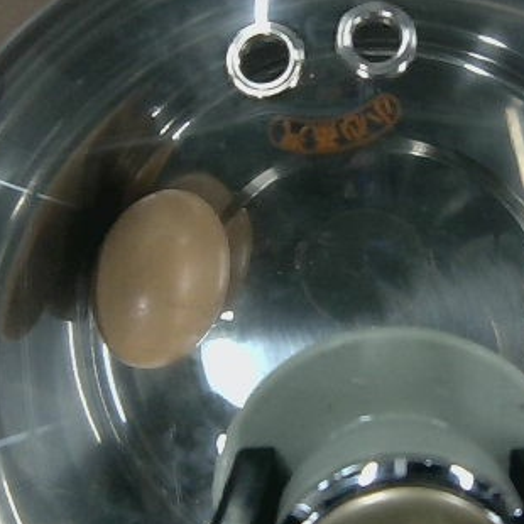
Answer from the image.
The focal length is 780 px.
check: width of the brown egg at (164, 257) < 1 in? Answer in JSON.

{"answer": false}

